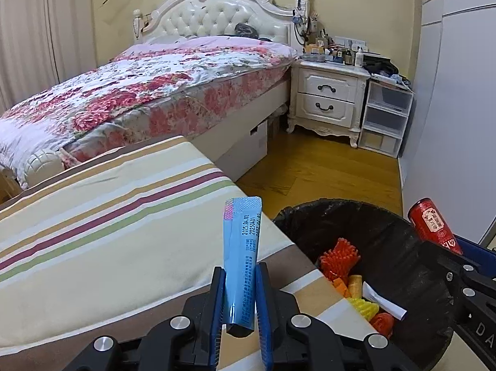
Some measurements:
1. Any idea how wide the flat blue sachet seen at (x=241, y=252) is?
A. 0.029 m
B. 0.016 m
B
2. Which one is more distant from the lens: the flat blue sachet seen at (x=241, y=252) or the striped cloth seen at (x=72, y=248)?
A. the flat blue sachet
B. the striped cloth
B
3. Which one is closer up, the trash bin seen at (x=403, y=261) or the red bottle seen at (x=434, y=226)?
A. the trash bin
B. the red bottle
B
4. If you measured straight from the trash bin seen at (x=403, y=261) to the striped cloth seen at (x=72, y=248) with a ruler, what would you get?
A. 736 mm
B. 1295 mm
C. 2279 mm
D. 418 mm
D
